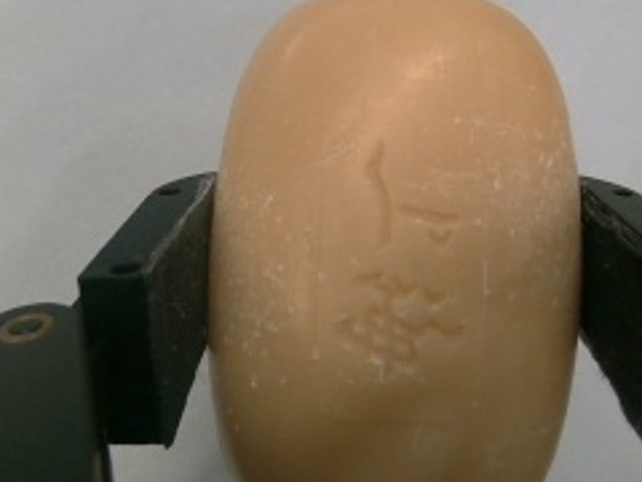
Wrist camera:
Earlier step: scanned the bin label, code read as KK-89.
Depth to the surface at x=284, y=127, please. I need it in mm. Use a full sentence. The surface at x=284, y=127 is at a depth of 87 millimeters.
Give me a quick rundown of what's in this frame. A smooth, tan-orange rounded object that looks like a bar of soap sits between two dark gripper fingers. Its face has some shallow engraved marks and is speckled with small white flecks. The background is plain light grey.
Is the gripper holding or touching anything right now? Yes, it has a tan, rounded soap-like bar between its two fingers.
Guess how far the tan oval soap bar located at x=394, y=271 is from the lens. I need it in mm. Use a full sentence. Measured from the camera, the tan oval soap bar located at x=394, y=271 is 79 millimeters away.
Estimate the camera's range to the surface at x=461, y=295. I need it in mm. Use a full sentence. The camera sees the surface at x=461, y=295 at a depth of 80 millimeters.
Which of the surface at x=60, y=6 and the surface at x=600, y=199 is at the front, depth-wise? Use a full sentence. Checking the surface at x=60, y=6 against the surface at x=600, y=199, the one with less depth is the surface at x=600, y=199.
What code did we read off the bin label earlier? KK-89
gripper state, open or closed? Closed around an object
